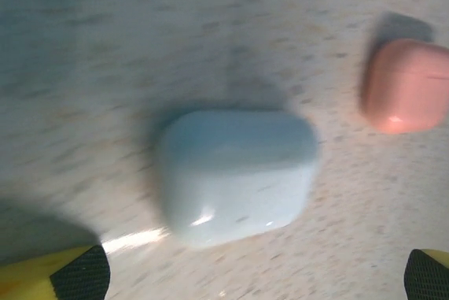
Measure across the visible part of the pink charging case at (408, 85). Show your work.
Real size ≈ 4.2 cm
Edge pixels: (399, 133), (417, 40)
Apparent size = √((417 - 399)² + (133 - 40)²) = 95 px
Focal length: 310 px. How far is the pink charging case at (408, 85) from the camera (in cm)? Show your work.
Distance = focal length × real size / apparent size = 310 × 4.2 / 95 = 13.7 cm
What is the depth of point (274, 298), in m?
0.16
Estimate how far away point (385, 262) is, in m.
0.23
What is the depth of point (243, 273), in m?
0.14
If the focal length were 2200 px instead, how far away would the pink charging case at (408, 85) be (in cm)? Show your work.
Distance = focal length × real size / apparent size = 2200 × 4.2 / 95 = 97.3 cm
